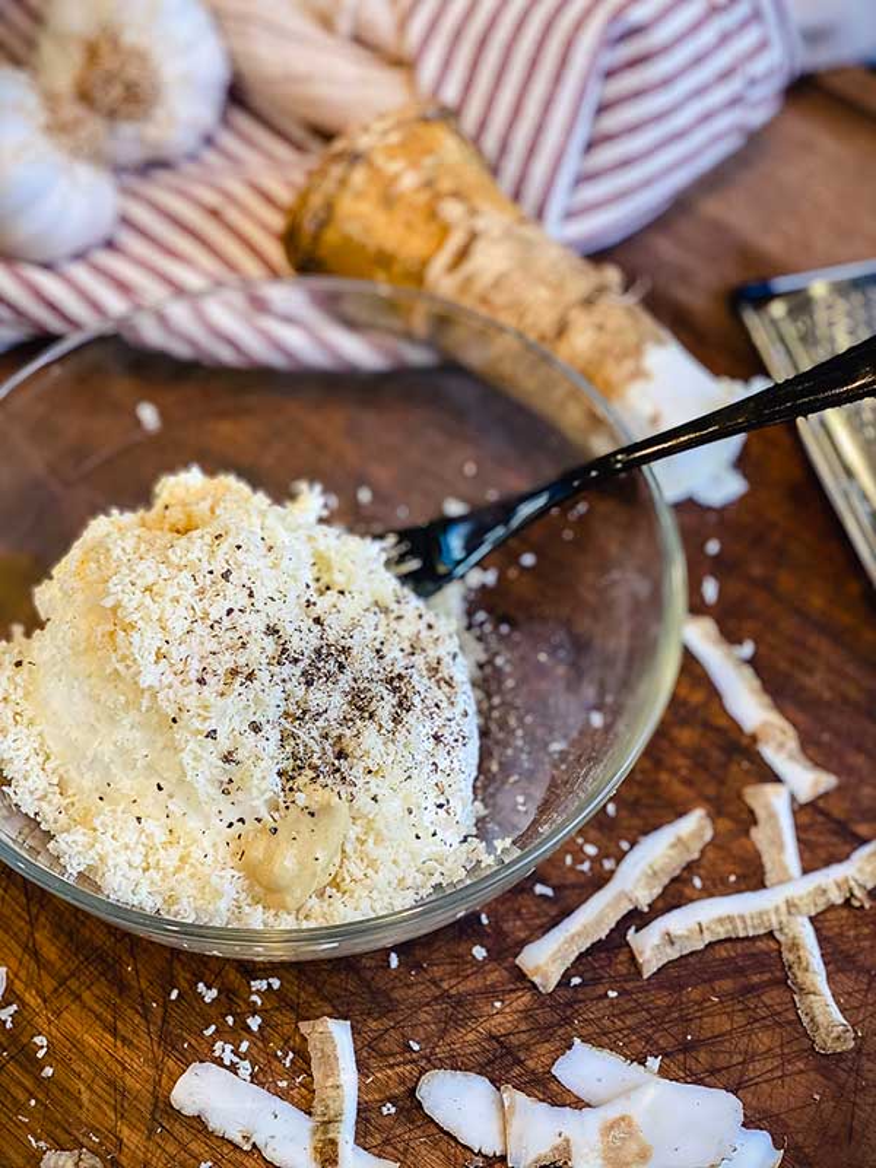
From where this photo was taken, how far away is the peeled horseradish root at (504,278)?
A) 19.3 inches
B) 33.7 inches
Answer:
A) 19.3 inches
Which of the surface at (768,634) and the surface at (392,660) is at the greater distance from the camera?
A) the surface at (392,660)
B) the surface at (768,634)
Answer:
B) the surface at (768,634)
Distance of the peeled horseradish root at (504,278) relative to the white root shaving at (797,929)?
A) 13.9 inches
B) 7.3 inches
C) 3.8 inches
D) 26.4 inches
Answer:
B) 7.3 inches
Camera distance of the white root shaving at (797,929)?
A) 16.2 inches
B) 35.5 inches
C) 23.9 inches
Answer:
A) 16.2 inches
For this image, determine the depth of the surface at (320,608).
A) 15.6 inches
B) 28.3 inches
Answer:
A) 15.6 inches
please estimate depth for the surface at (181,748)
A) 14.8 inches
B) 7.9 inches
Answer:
A) 14.8 inches
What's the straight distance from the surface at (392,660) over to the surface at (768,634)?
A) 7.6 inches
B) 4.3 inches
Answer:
B) 4.3 inches
